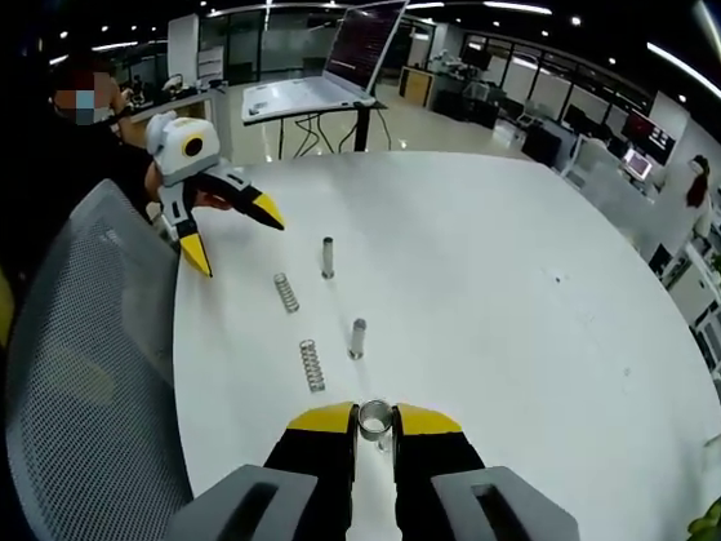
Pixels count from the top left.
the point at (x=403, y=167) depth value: 601 mm
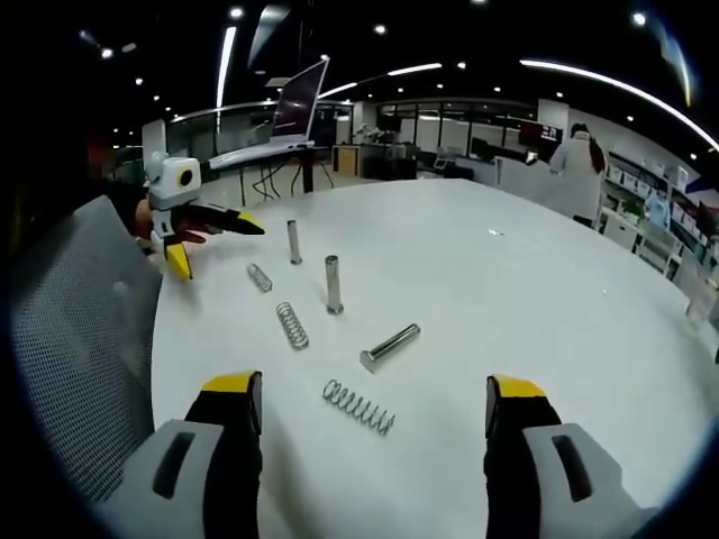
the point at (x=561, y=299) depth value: 252 mm
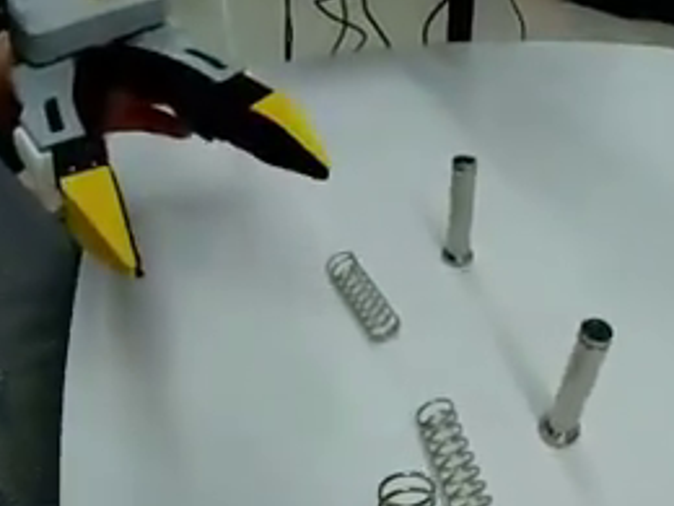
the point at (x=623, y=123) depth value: 427 mm
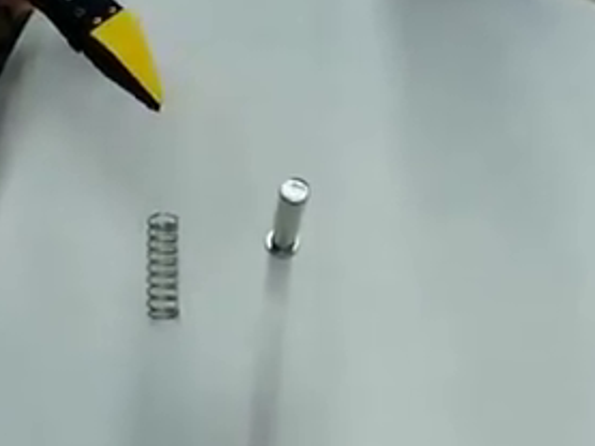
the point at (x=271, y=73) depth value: 285 mm
